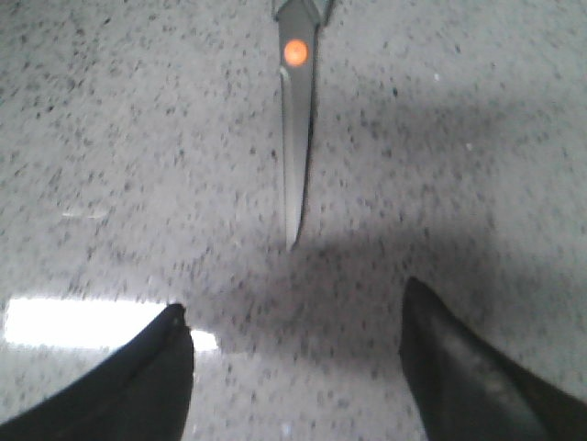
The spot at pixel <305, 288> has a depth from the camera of 7.5 in.
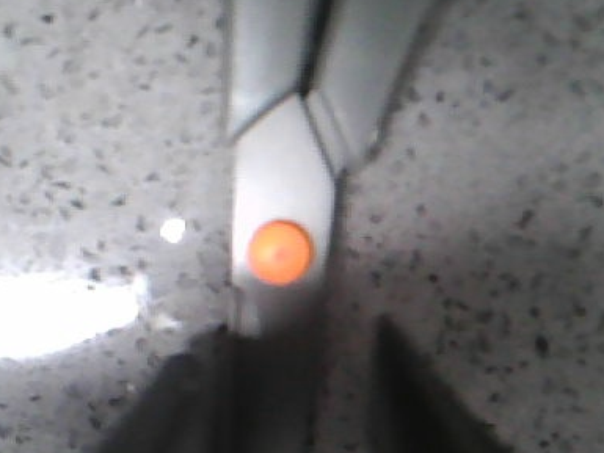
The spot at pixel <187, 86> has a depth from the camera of 4.7 in.
